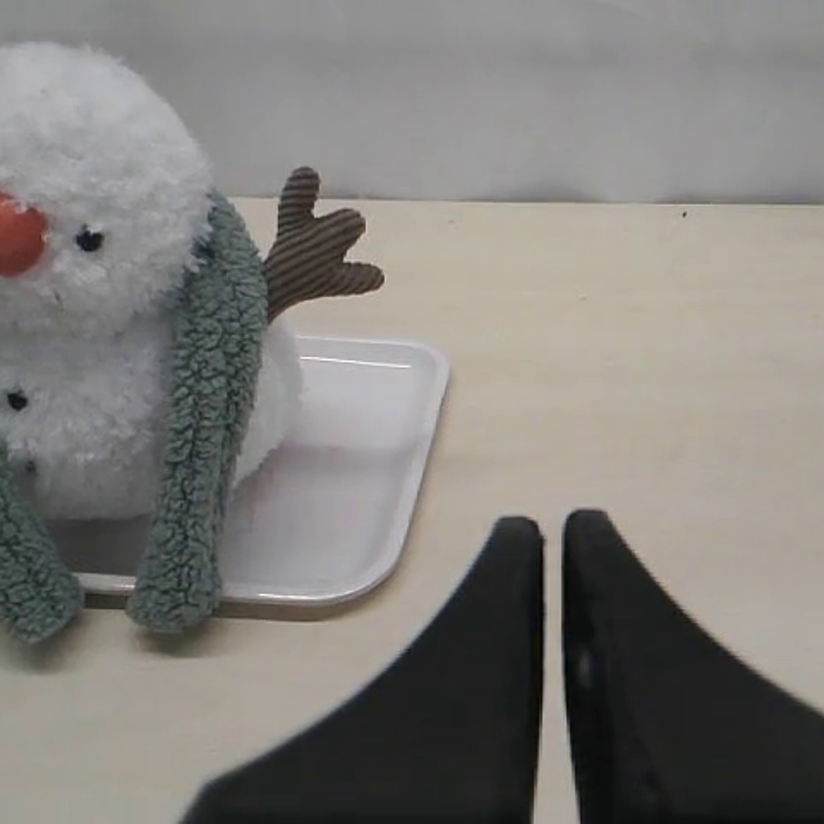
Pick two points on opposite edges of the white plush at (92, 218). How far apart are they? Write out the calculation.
Physical size: about 17.8 cm
Opposite edges: (92, 50), (92, 517)
Size in pixels = 517 - 50 = 467 px
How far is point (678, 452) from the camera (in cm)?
43.2
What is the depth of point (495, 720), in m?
0.066
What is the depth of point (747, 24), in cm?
63.7
